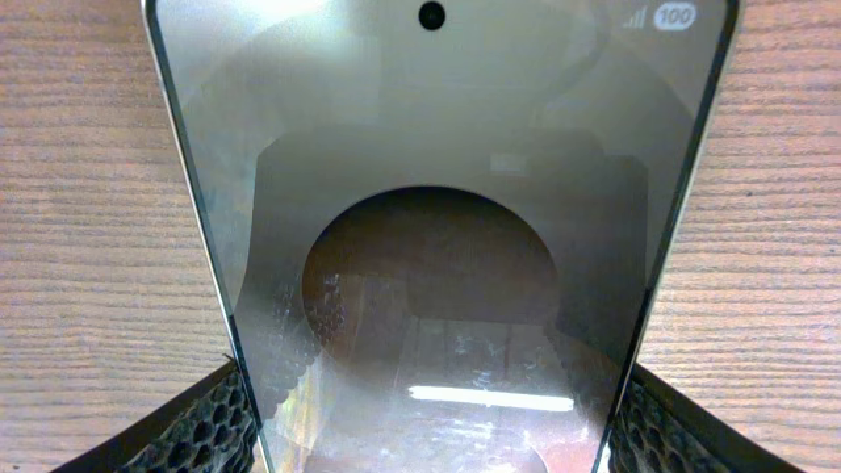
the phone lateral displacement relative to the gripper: 3 mm to the right
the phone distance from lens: 68 mm
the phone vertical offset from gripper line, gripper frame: 55 mm up
